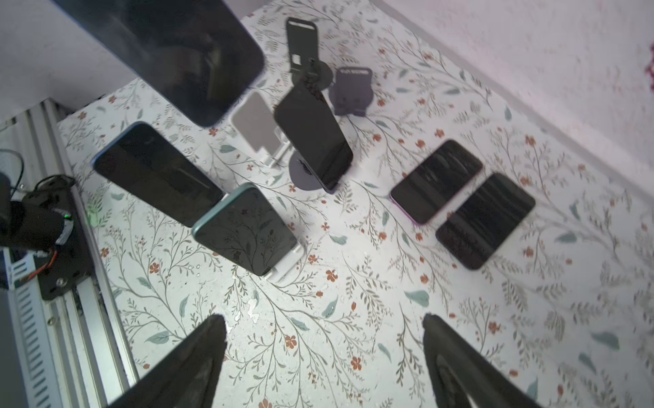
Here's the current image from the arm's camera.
Query: Which way could the glossy black slab phone near (473, 233) slide in the image and risk hitting the teal phone near (242, 228), right or left?
Result: left
Query: Looking from the camera, on which side of the teal phone near (242, 228) would you fail to find the glossy black slab phone near (473, 233), right or left?
Result: left
